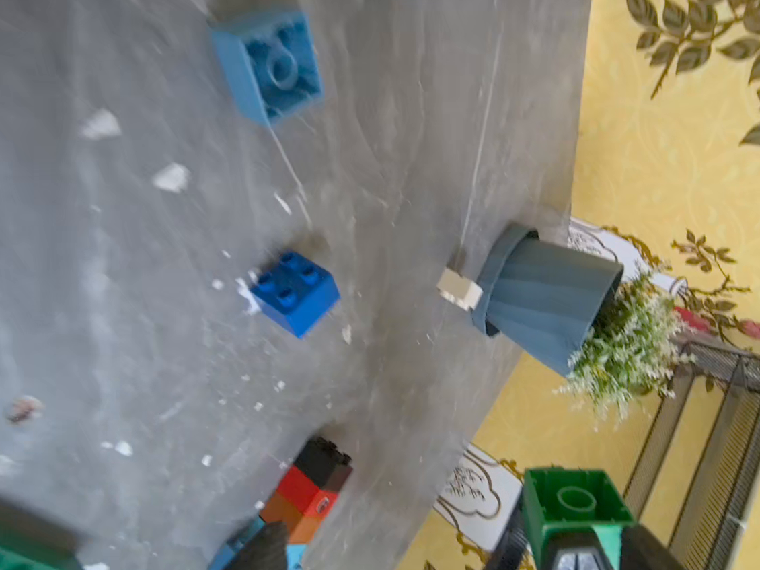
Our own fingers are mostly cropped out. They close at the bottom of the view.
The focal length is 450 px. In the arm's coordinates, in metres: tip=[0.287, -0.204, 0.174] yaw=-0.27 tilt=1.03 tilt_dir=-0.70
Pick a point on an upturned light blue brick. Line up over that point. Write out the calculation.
Upturned light blue brick: at (272, 63)
Going straight down, the gripper lands at: (56, 247)
Offset right in the picture ≈ 0.093 m
Offset up in the picture ≈ 0.031 m
Picture right, in the arm's axes = (cos(yaw), sin(yaw)) = (cos(-0.27), sin(-0.27)) = (0.964, -0.267)
Picture up, in the arm's axes = (-sin(yaw), cos(yaw)) = (0.267, 0.964)
Move = offset right · picture right + offset up · picture up = 0.093 · (0.964, -0.267) + 0.031 · (0.267, 0.964) = (0.098, 0.005) m
Target = tip + move = (0.287, -0.204) + (0.098, 0.005) = (0.385, -0.199) m
Length of the move = √(0.098² + 0.005²) = 0.098 m
Lined up before moving (within 0.02 m)? 0.098 ≥ 0.02, so no
